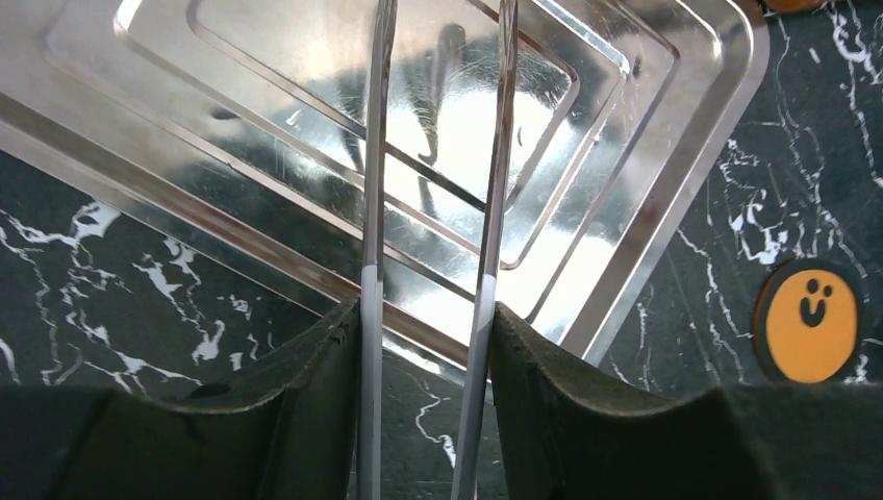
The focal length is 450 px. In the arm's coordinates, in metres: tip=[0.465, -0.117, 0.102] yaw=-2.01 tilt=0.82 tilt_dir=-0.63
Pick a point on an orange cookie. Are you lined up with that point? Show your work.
Orange cookie: at (811, 320)
Where the gripper would land if it went straight down: (397, 276)
Error right in the image: about 0.260 m
Error up in the image: about -0.034 m
Image right, in the arm's axes = (cos(yaw), sin(yaw)) = (cos(-2.01), sin(-2.01)) = (-0.425, -0.905)
Image up, in the arm's axes = (-sin(yaw), cos(yaw)) = (0.905, -0.425)
Move = error right * image right + error up * image up = 0.260 * (-0.425, -0.905) + (-0.034) * (0.905, -0.425) = (-0.141, -0.221) m
Goal = tip + move = (0.465, -0.117) + (-0.141, -0.221) = (0.324, -0.338) m
Distance to move = sqrt((-0.141)^2 + (-0.221)^2) = 0.262 m
Lined up (within 0.02 m)? 0.262 >= 0.02, so no
